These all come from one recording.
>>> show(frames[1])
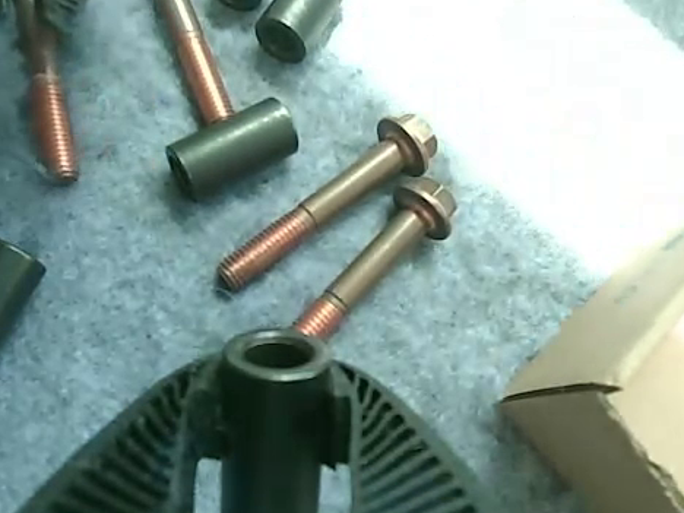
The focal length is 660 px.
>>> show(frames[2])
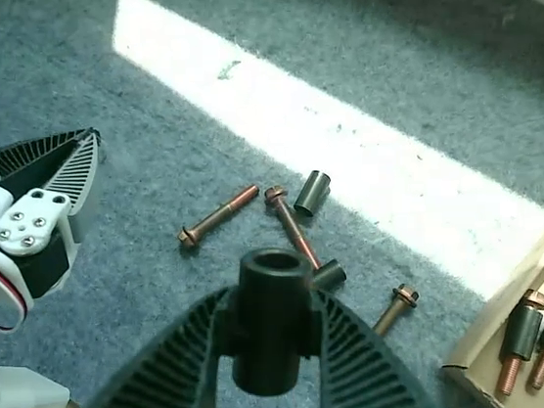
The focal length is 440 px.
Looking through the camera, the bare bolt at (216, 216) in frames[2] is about 14 inches away.
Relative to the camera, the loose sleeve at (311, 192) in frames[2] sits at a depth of 14 inches.
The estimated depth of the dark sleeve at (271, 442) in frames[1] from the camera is 4 inches.
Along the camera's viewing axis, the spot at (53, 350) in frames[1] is 7 inches out.
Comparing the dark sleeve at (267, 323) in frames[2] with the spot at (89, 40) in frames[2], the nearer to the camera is the dark sleeve at (267, 323) in frames[2].
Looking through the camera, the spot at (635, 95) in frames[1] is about 9 inches away.
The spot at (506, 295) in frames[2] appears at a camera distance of 11 inches.
